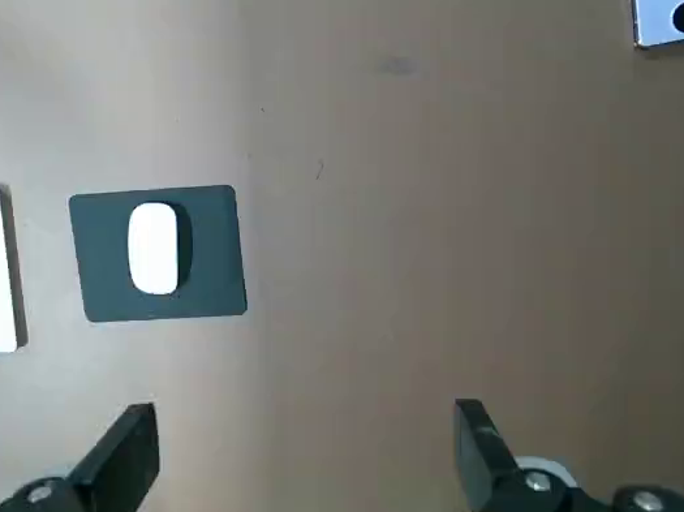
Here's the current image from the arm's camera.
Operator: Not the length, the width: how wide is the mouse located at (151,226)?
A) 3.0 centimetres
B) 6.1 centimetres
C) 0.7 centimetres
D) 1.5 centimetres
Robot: B)
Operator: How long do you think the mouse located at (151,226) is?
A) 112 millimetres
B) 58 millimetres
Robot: A)
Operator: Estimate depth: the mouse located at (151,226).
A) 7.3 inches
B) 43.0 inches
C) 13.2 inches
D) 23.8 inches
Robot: D)
